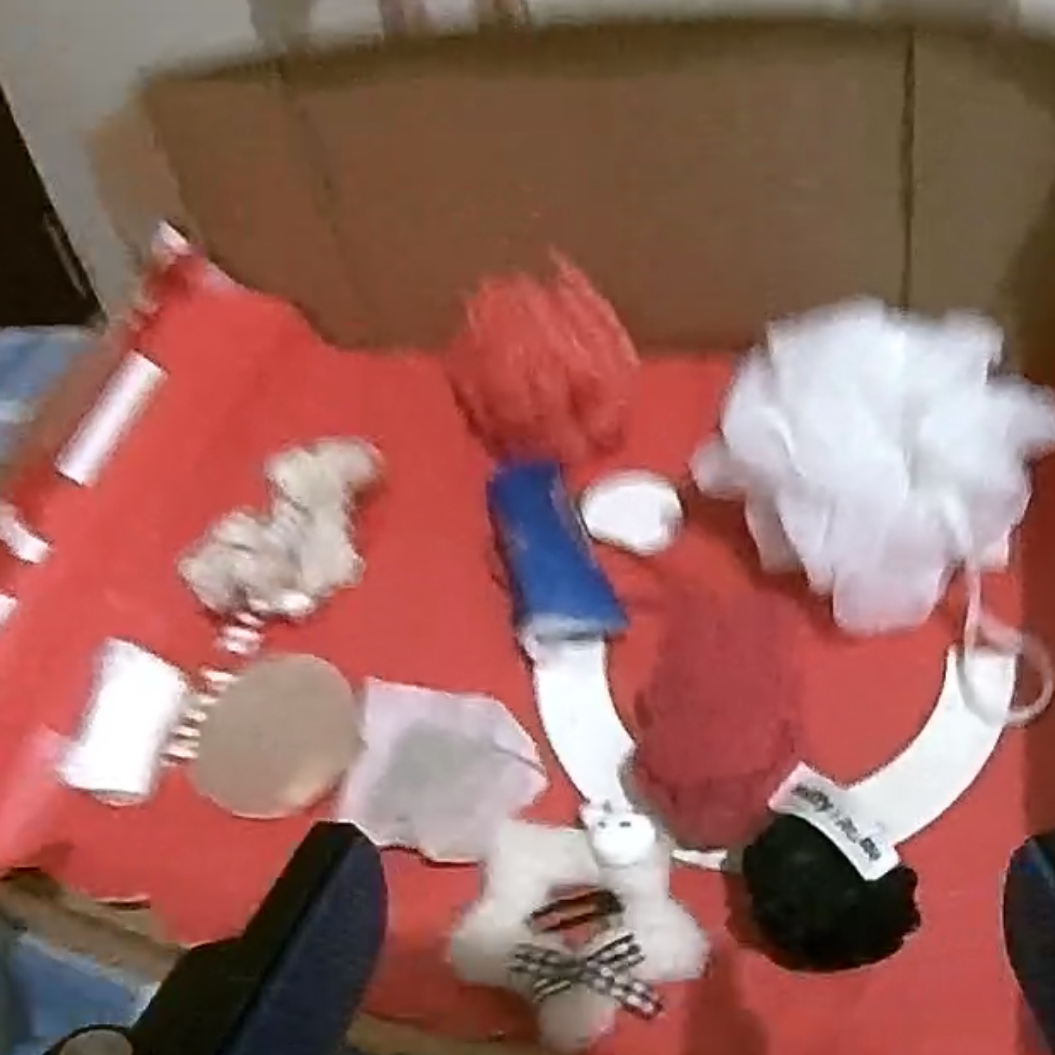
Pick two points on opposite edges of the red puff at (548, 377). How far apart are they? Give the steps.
True span ≈ 7.2 cm
Opposite edges: (499, 279), (590, 461)
Span in pixels = √((590 - 499)² + (461 - 279)²) = 203 px
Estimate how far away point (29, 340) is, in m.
0.48
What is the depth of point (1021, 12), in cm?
101.1
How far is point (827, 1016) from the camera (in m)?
0.23
